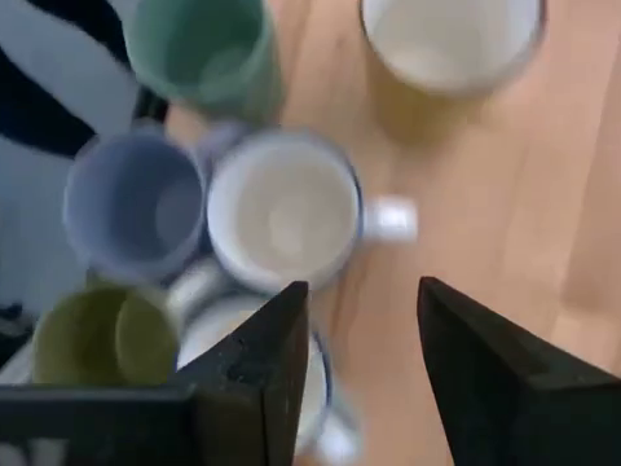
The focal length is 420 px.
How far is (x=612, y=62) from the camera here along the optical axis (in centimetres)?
30.3

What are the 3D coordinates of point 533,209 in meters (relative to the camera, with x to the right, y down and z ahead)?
(0.164, -0.018, 0.301)

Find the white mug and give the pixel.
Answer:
[283,212]

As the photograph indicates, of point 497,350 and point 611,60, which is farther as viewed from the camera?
point 611,60

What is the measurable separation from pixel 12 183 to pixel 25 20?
20.41 inches

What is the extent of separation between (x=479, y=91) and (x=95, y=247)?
223mm

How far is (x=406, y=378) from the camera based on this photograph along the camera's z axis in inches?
11.86

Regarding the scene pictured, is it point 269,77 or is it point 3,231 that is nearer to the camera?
point 269,77

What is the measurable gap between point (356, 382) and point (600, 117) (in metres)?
0.267

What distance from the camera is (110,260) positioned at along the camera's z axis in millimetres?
241

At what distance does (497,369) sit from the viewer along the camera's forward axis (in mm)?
67

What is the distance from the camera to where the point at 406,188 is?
0.314 meters

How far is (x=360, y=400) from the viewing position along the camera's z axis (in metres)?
0.304

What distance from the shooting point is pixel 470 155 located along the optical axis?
0.310 metres

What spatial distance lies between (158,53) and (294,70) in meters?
0.109

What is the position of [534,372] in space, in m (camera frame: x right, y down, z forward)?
(0.033, 0.020, 0.059)

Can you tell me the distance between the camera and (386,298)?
12.15 inches

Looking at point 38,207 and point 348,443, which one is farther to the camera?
point 38,207
